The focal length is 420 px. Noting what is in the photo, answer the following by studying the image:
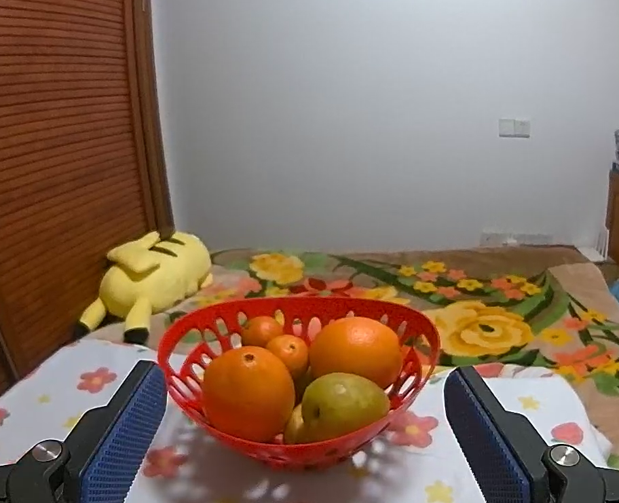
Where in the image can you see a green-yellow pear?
[341, 405]

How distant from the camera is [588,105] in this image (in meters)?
1.712

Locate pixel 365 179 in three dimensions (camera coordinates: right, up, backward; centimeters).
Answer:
(29.1, 37.4, -214.7)

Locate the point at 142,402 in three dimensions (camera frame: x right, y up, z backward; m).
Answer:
(-0.046, -0.042, -0.104)

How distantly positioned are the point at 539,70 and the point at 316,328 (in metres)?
1.968

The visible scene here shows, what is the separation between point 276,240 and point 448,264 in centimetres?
120.9

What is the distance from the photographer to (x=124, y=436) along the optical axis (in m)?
0.091

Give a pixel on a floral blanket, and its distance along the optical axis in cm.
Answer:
(486, 327), 101.2 cm

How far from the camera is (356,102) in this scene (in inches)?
79.28

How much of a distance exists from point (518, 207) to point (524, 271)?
0.872 m

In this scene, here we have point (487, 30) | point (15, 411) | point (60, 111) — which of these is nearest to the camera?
point (15, 411)

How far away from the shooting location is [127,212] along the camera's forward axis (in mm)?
1247

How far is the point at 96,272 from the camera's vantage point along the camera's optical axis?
3.603 ft

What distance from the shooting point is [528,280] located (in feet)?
4.014

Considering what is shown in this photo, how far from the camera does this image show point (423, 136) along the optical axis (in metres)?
1.999

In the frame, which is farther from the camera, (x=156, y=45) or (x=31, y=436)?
(x=156, y=45)

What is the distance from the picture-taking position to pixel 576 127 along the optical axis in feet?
5.815

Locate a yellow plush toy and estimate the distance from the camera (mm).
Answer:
(154, 276), 1094 mm

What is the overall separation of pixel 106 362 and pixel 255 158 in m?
1.864

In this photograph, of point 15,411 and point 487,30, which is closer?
point 15,411

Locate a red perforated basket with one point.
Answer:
(181, 354)
